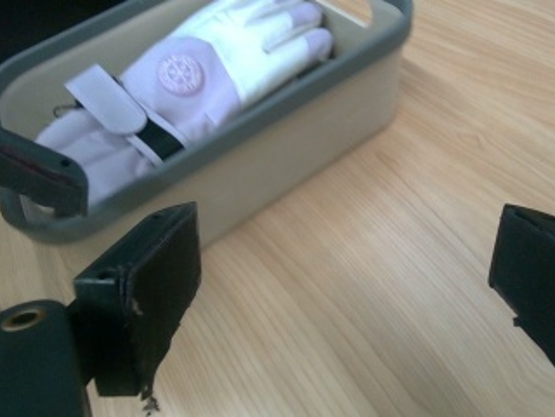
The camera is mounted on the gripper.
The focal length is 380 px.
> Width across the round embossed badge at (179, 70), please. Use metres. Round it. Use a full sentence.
The round embossed badge at (179, 70) has a width of 0.03 metres.
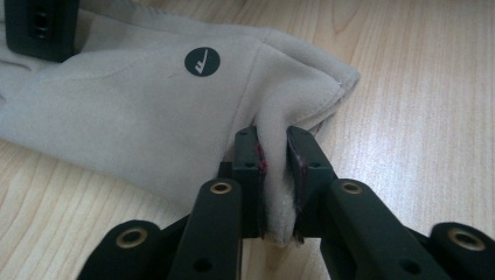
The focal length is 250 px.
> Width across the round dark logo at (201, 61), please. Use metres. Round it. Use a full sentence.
The round dark logo at (201, 61) has a width of 0.02 metres.
